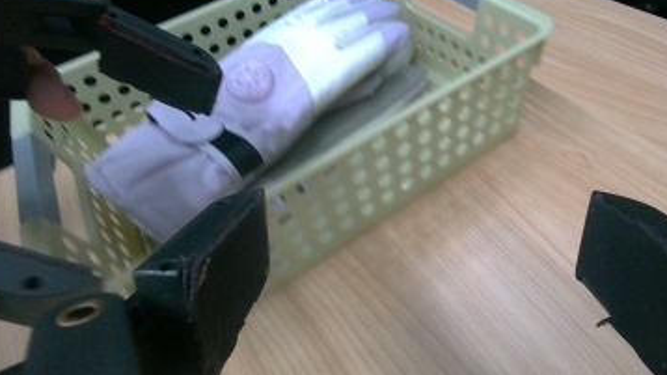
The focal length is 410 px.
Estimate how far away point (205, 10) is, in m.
0.312
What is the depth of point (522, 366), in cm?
20.0
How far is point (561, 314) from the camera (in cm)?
21.4
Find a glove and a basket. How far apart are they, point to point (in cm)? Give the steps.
Glove: at (185, 161), depth ≈ 22.7 cm
Basket: at (366, 176), depth ≈ 22.2 cm
Difference in the image plane ≈ 10.2 cm
Depth difference = 22.7 - 22.2 = 0.5 cm
Total distance = √(difference in the image plane² + depth difference²) = √(10.2² + 0.5²) = 10.2 cm
